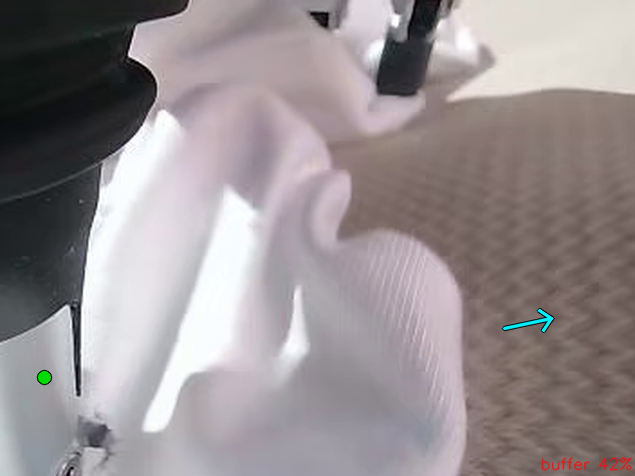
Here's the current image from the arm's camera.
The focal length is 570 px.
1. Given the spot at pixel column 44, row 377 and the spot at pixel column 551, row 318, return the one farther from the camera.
the spot at pixel column 551, row 318
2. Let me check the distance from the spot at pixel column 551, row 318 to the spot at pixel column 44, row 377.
about 3.6 inches
